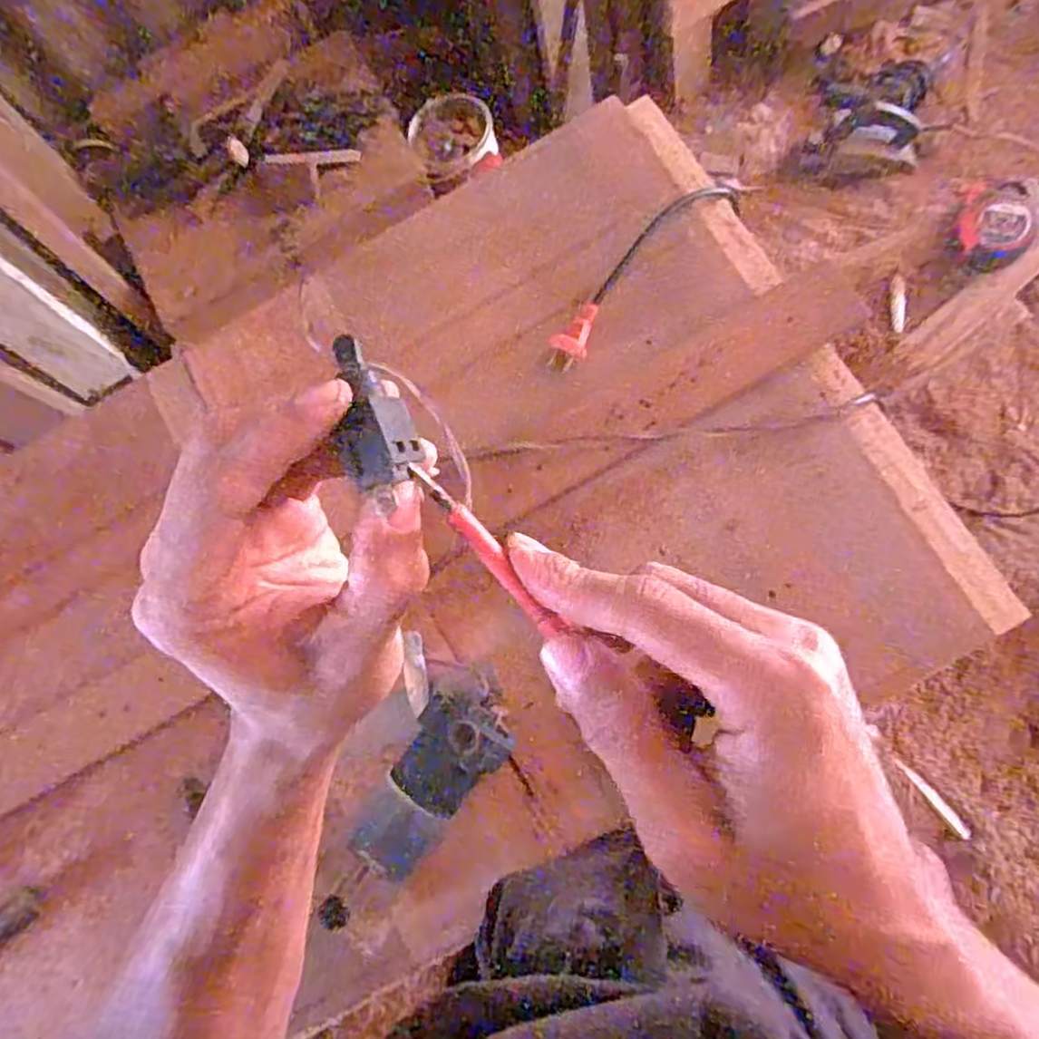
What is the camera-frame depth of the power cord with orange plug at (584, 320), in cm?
71.8
